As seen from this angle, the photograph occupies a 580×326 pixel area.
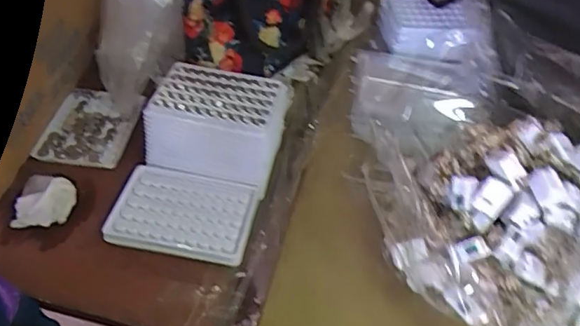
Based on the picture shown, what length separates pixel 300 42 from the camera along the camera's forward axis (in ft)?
2.29

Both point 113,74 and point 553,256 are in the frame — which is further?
point 113,74

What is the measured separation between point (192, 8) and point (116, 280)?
0.29 m

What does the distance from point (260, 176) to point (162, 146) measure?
102 millimetres

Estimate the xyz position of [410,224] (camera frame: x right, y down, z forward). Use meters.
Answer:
(0.099, 0.051, 0.441)

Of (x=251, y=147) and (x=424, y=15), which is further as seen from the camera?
(x=424, y=15)

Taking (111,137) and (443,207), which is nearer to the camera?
(443,207)

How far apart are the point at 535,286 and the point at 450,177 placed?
0.10m

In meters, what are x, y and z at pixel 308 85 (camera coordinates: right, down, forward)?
(0.024, -0.099, 0.690)

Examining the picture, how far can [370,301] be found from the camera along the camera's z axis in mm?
447

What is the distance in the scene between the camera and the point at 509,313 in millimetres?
411

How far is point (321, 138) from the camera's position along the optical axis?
595mm

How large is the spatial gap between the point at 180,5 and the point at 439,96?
316 mm

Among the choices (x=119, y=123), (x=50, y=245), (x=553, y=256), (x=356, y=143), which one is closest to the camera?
(x=553, y=256)

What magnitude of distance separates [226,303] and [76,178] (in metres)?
0.22

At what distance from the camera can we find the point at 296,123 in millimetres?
606

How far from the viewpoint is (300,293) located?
46.2 cm

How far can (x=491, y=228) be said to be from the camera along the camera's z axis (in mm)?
415

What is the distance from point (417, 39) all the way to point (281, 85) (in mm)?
225

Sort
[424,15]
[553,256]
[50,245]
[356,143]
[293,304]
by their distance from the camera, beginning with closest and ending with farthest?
[553,256], [293,304], [50,245], [356,143], [424,15]

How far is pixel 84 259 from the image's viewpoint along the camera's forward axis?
49.9 cm

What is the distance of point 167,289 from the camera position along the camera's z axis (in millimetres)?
478

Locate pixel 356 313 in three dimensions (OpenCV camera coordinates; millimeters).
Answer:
(55, 124, 442)
